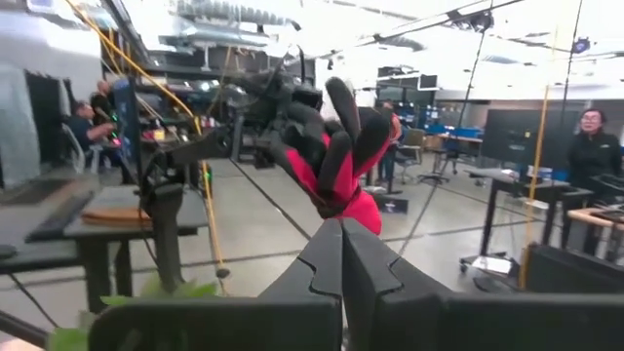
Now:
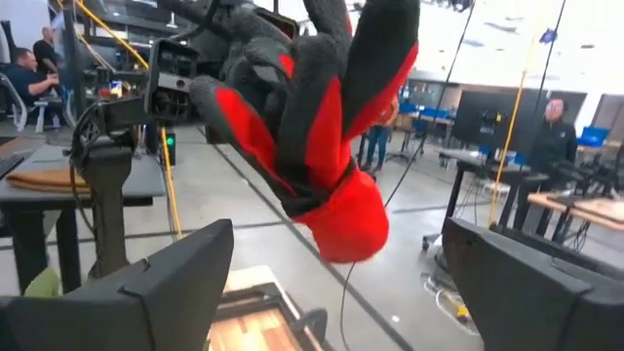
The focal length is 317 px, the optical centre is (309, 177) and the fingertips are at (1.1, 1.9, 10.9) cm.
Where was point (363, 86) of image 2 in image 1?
[365, 151]
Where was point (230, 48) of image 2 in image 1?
[277, 111]
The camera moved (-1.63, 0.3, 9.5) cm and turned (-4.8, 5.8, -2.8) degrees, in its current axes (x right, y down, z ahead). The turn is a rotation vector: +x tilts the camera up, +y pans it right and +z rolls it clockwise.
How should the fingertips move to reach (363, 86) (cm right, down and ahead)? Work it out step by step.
In image 1: (365, 151)
Lens distortion: small
Without the rotation = (365, 151) rotated by (4.8, -5.8, 2.8) degrees = (335, 127)
Parallax in y = 127 - 86 = 41 px
Pixels from centre = 127 - 177 = -50 px
Depth = (focal length × move down - pixels from centre × move ahead) / parallax = (317 × 0.3 - (-50) × 9.5) / 41 = (95.1 - (-475)) / 41 = 570.1 / 41 = 13.9 cm
Right of the camera = (x - centre x) × depth / focal length = (363 - 309) × 13.9 / 317 = 2.4 cm
Down from the camera = (y - centre y) × depth / focal length = (86 - 177) × 13.9 / 317 = -4.0 cm
Offset = (right, down, depth) - fingertips = (2.4, -4.0, 13.9) - (1.1, 1.9, 10.9) = (1.3, -5.9, 3.0) cm
Would closing now pinch that exact spot? no
